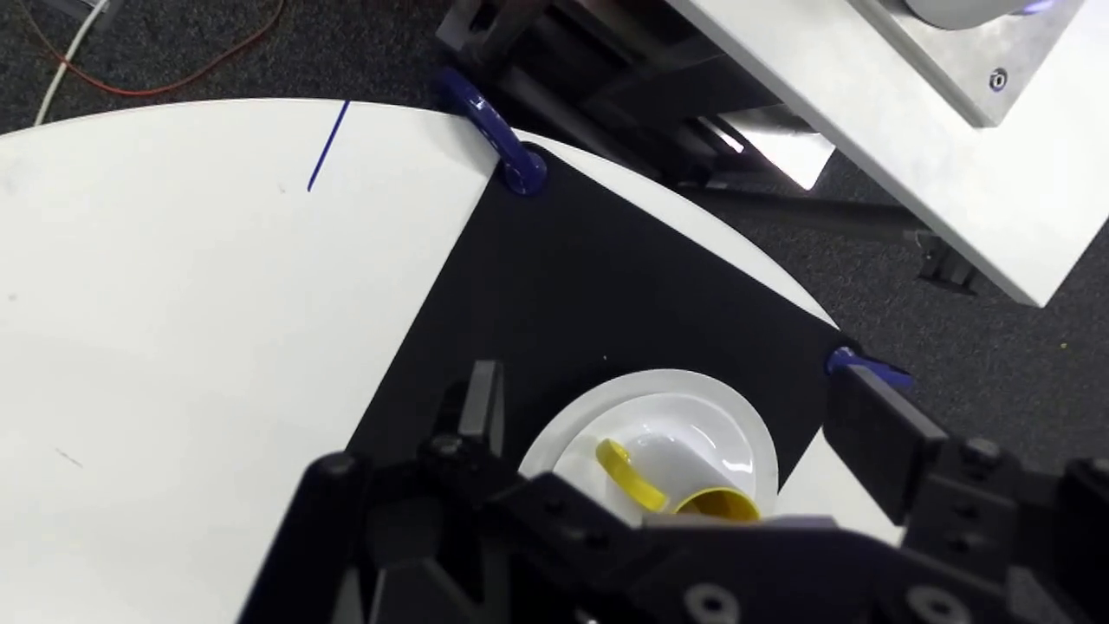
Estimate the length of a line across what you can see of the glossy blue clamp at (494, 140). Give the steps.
Actual size ≈ 10.1 cm
Edges: (437, 78), (540, 189)
Size in the image = √((540 − 437)² + (189 − 78)²) = 151 px
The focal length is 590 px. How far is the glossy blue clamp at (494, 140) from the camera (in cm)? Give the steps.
Distance from the camera = focal length × actual size ÷ size in the image = 590 × 10.1 ÷ 151 = 39.5 cm
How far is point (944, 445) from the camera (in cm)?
11.3
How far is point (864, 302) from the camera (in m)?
1.411
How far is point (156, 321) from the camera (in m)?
0.398
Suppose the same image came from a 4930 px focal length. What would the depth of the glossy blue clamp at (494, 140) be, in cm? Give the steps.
Distance from the camera = focal length × actual size ÷ size in the image = 4930 × 10.1 ÷ 151 = 329.8 cm
